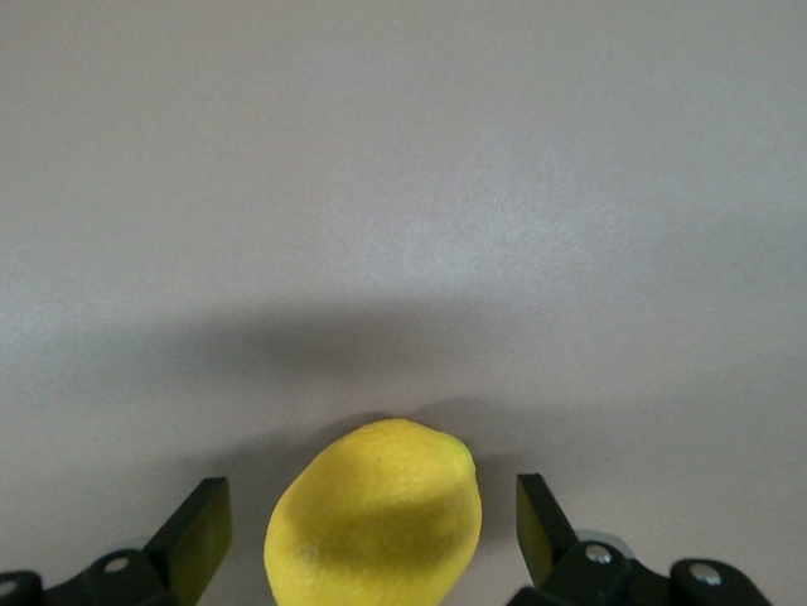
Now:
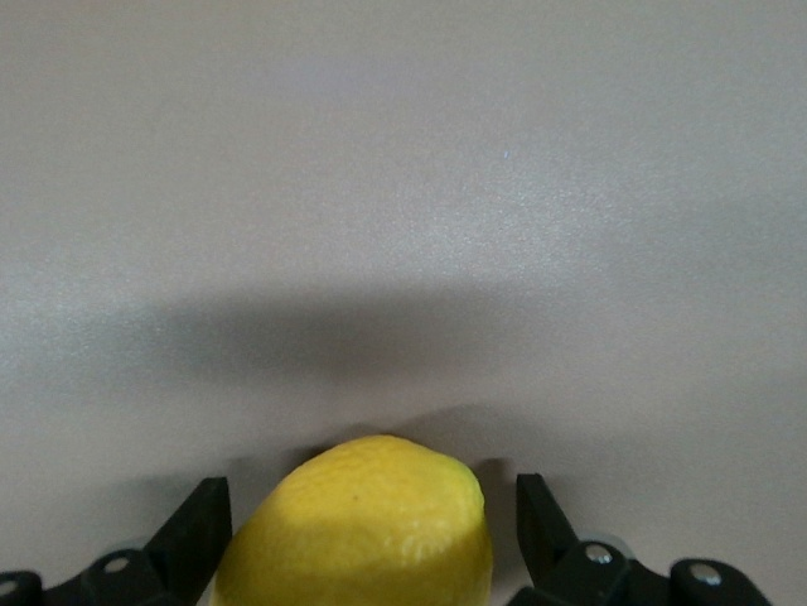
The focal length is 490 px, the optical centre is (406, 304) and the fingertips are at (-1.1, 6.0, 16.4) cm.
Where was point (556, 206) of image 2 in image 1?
[554, 217]
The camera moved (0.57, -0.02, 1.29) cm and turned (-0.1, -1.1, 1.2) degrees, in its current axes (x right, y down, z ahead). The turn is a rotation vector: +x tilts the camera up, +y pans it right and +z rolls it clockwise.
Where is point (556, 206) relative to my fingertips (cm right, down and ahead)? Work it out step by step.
In image 1: (554, 217)
Lens distortion: small
With the camera's turn undone = (554, 217) rotated by (0.1, 1.1, -1.2) degrees = (562, 212)
Shift in x = 562 - 556 = 6 px, too small to triangulate
Estimated depth: about 15.9 cm
Right of the camera = (x - centre x) * depth / focal length = (556 - 406) * 15.9 / 490 = 4.9 cm
Down from the camera = (y - centre y) * depth / focal length = (206 - 304) * 15.9 / 490 = -3.2 cm
Offset = (right, down, depth) - fingertips = (4.9, -3.2, 15.9) - (-1.1, 6.0, 16.4) = (6.0, -9.2, -0.5) cm
Between the fingers? no
